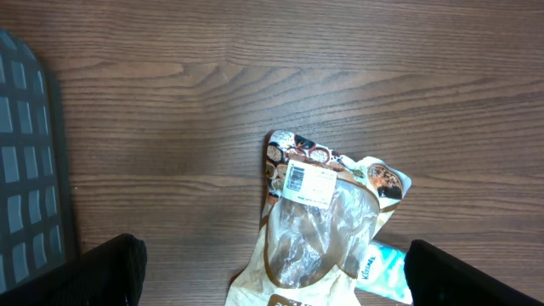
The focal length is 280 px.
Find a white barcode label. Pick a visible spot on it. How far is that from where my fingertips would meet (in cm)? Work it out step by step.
Where the fingertips would meet: pixel (271, 251), depth ≈ 9.5 cm
White barcode label: pixel (310, 179), depth ≈ 27.1 cm
Ahead = object depth - fingertip depth = 27.1 - 9.5 = 17.6 cm
Right of the fingertips ≈ 3.7 cm
Down from the fingertips ≈ -0.9 cm
Total distance = √(ahead² + right² + down²) = √(17.6² + 3.7² + (-0.9)²) = 18.0 cm
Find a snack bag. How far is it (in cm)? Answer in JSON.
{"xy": [335, 195], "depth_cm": 27.2}
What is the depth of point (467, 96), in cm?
33.5
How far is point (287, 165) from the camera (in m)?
0.274
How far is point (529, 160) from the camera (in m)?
0.346
